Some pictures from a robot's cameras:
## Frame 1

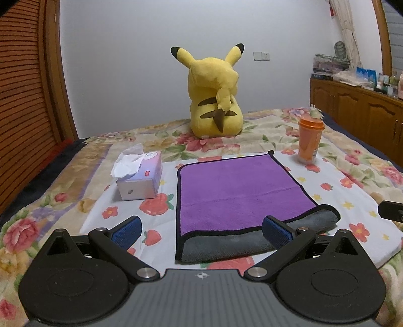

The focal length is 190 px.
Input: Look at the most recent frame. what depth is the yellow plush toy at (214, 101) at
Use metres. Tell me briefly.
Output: About 0.740 m.
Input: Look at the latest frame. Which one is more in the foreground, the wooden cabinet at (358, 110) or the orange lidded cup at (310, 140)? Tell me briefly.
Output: Looks like the orange lidded cup.
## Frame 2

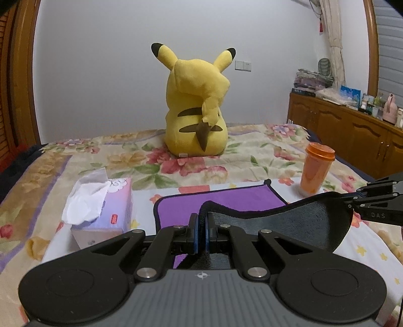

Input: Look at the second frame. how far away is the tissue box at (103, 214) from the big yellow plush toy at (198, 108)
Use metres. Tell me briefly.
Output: Approximately 0.480 m.
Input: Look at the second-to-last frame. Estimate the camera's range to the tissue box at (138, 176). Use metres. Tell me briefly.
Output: About 0.413 m from the camera.
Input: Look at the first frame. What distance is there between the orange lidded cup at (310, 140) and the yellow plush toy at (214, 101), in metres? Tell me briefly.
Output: Roughly 0.428 m.
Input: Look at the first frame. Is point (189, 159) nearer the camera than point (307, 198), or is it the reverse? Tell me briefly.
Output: Point (307, 198) is the nearer one.
